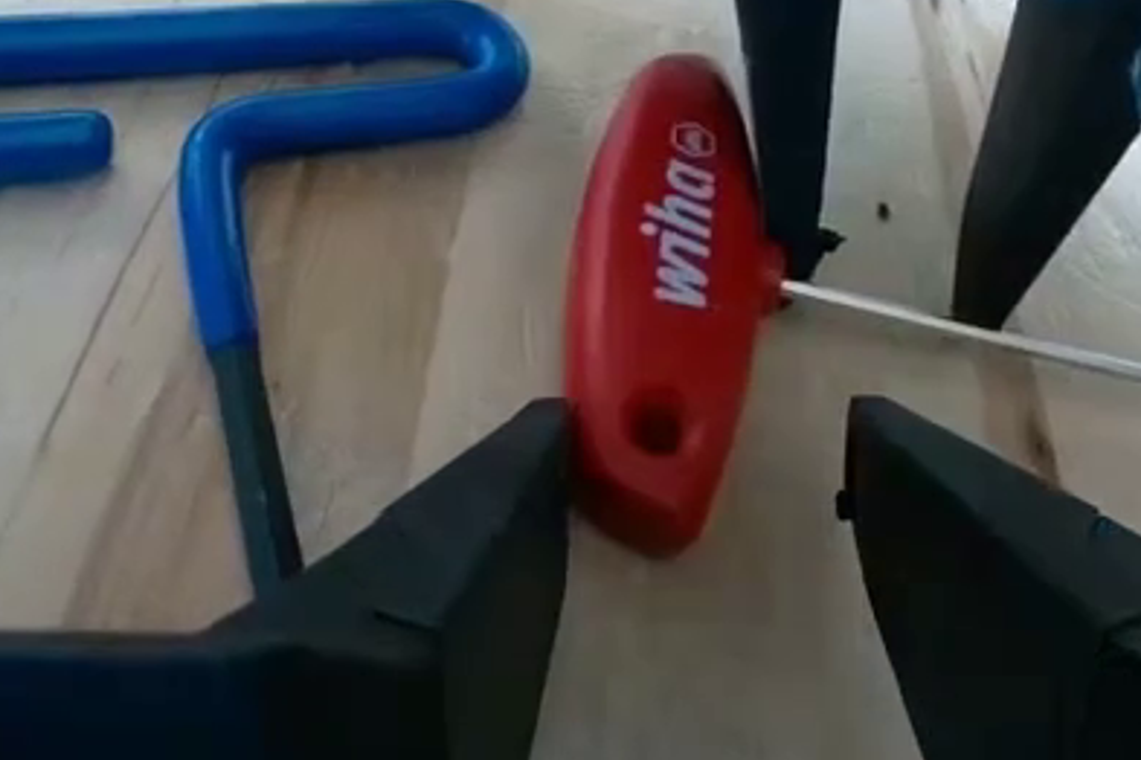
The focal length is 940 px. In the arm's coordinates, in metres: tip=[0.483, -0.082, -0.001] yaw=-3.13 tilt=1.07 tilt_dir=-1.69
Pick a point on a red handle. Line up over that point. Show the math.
Red handle: pixel (672, 294)
Going straight down, the gripper lands at: (722, 441)
Offset right in the picture ≈ -0.009 m
Offset up in the picture ≈ 0.010 m
Picture right, in the arm's axes = (cos(yaw), sin(yaw)) = (cos(-3.13), sin(-3.13)) = (-1.000, -0.012)
Picture up, in the arm's axes = (-sin(yaw), cos(yaw)) = (0.012, -1.000)
Move = offset right × picture right + offset up × picture up = -0.009 × (-1.000, -0.012) + 0.010 × (0.012, -1.000) = (0.009, -0.010) m
New position = tip + move = (0.483, -0.082) + (0.009, -0.010) = (0.492, -0.092) m
Distance to move = √(0.009² + (-0.010)²) = 0.013 m
Lined up to begin with (within 0.02 m)? 0.013 < 0.02, so yes
